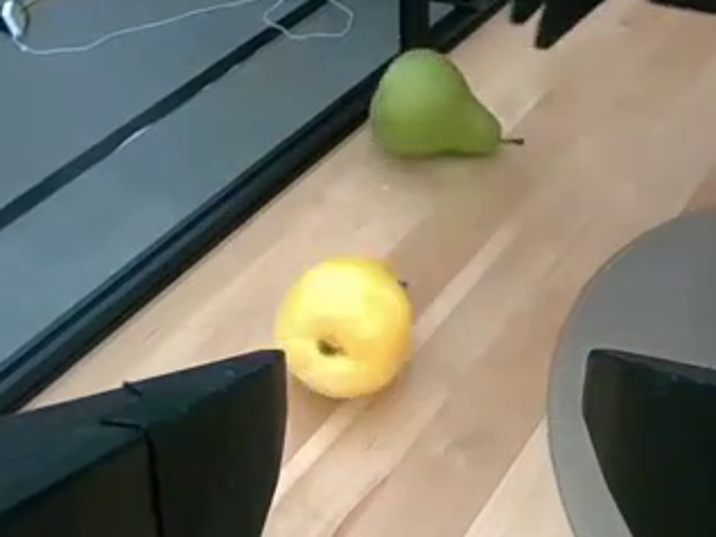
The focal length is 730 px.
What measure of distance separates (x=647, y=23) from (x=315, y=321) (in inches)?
22.54

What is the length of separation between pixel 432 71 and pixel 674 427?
50.8 cm

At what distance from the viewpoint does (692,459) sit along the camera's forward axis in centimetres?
7.7

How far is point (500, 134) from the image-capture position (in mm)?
608

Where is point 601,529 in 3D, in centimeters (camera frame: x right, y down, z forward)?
(12.5, 13.3, 37.0)

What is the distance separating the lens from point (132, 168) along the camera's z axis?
2.06 meters

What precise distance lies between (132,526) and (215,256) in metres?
0.48

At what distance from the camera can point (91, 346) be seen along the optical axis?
0.47 metres

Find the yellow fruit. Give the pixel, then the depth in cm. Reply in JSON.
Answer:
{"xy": [344, 326], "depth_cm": 40.4}

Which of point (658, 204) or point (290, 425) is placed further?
point (658, 204)

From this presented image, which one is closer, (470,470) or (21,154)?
(470,470)

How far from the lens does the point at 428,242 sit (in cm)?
54.2

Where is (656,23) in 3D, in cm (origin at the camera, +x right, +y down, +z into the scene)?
(31.8, -26.1, 77.4)

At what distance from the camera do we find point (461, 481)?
1.301ft

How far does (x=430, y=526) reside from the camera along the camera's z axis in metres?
0.38

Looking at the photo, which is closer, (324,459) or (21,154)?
(324,459)

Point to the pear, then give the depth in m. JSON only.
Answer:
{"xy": [432, 107], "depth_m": 0.557}

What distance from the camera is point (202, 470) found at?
0.08 meters

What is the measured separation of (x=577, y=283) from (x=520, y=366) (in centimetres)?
8.9
